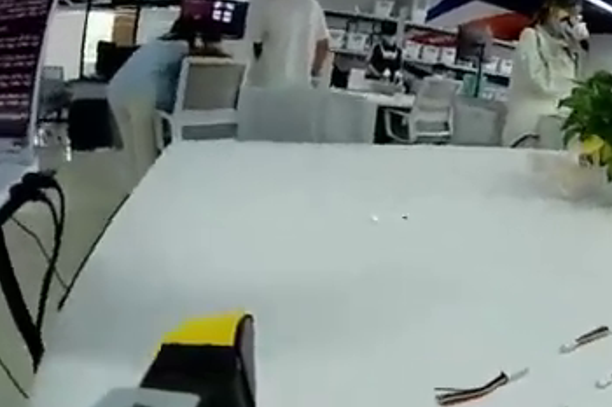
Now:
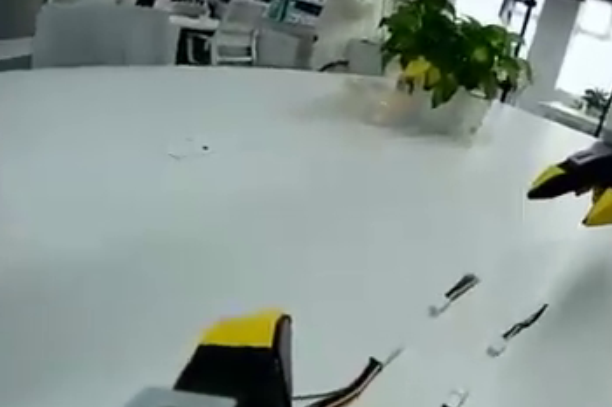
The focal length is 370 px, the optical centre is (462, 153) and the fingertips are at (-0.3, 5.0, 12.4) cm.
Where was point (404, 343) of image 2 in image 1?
[529, 367]
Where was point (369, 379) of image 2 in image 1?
[496, 386]
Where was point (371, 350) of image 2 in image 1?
[505, 368]
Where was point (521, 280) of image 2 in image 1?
out of view
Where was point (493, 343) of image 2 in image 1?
[602, 378]
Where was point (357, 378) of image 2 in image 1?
[488, 383]
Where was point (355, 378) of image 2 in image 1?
[487, 383]
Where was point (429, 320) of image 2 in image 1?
[557, 355]
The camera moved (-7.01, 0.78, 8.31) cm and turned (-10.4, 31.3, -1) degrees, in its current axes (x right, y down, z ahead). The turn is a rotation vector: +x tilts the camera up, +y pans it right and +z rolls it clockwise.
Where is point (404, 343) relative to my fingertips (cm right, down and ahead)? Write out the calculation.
Same point in image 1: (529, 367)
Lens distortion: too large to triangulate
Depth ≈ 23.6 cm
Right of the camera ≈ -4.2 cm
Down from the camera ≈ 13.6 cm
Offset = (right, down, depth) - fingertips = (-4.2, 13.6, 23.6) - (-0.3, 5.0, 12.4) = (-3.9, 8.6, 11.2) cm
Would the fingertips close on that exact spot? no
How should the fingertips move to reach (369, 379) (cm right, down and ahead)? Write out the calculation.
Same point in image 1: (496, 386)
Lens distortion: too large to triangulate
Depth ≈ 19.2 cm
Right of the camera ≈ -5.7 cm
Down from the camera ≈ 14.0 cm
Offset = (right, down, depth) - fingertips = (-5.7, 14.0, 19.2) - (-0.3, 5.0, 12.4) = (-5.4, 9.0, 6.8) cm
Would the fingertips close on that exact spot? no
